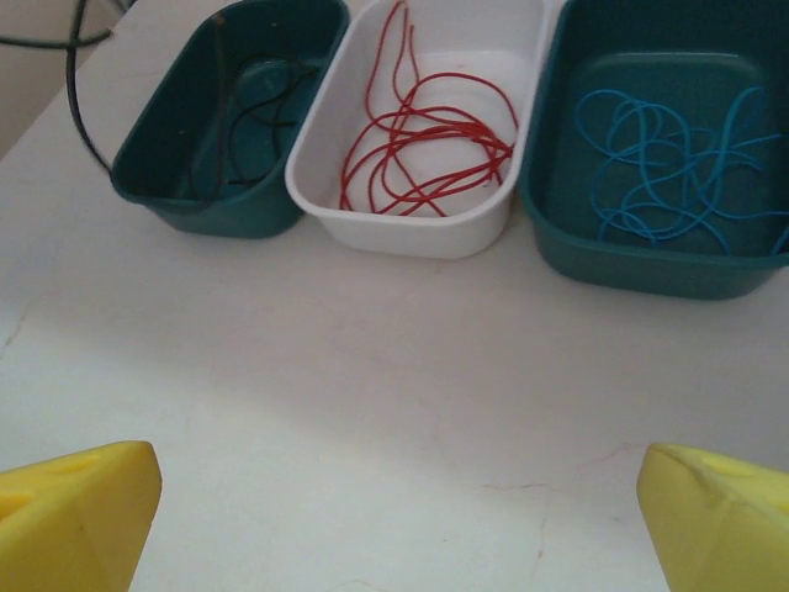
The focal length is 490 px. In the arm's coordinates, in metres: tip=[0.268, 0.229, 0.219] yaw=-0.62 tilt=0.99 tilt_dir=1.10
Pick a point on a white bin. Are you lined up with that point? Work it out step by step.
White bin: pixel (406, 228)
Going straight down, the gripper lands at: (480, 532)
Error right in the picture ≈ -0.029 m
Error up in the picture ≈ 0.171 m
Picture right, in the arm's axes = (cos(yaw), sin(yaw)) = (cos(-0.62), sin(-0.62)) = (0.814, -0.581)
Picture up, in the arm's axes = (-sin(yaw), cos(yaw)) = (0.581, 0.814)
Move = error right · picture right + error up · picture up = -0.029 · (0.814, -0.581) + 0.171 · (0.581, 0.814) = (0.076, 0.156) m
Goal = tip + move = (0.268, 0.229) + (0.076, 0.156) = (0.344, 0.385) m
Length of the move = √(0.076² + 0.156²) = 0.174 m
Lined up (within 0.02 m)? 0.174 ≥ 0.02, so no
